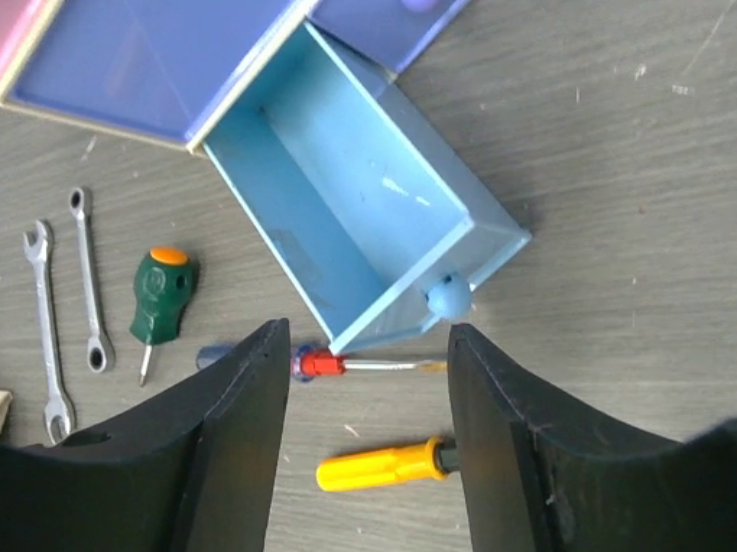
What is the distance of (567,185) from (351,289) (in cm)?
10.5

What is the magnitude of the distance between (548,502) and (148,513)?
0.043 metres

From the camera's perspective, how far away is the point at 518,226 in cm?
24.9

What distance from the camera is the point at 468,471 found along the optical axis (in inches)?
4.50

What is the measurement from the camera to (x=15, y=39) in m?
0.171

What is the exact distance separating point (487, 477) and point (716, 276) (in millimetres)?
168

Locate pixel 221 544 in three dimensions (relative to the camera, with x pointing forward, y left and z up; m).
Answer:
(0.086, 0.022, -0.041)

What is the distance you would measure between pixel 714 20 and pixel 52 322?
464mm

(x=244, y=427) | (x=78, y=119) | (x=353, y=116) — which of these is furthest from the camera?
(x=353, y=116)

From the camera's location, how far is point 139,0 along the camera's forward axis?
181 mm

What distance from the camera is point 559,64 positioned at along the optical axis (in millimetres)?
247

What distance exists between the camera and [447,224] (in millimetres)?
272

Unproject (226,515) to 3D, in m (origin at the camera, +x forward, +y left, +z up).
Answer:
(0.089, 0.022, -0.037)

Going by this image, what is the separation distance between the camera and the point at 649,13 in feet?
0.748

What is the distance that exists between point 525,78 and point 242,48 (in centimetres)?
12.5

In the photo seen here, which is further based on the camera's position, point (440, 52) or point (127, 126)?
point (440, 52)

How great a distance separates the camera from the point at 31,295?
462 mm

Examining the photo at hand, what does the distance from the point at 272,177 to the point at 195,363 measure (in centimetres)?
12.9

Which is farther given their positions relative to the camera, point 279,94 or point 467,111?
point 279,94

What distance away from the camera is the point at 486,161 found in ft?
0.865

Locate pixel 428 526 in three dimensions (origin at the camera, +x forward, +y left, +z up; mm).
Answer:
(276, -29, -122)

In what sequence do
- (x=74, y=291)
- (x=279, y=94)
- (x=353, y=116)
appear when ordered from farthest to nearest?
(x=74, y=291) > (x=279, y=94) > (x=353, y=116)

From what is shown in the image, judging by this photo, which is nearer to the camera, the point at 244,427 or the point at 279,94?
the point at 244,427
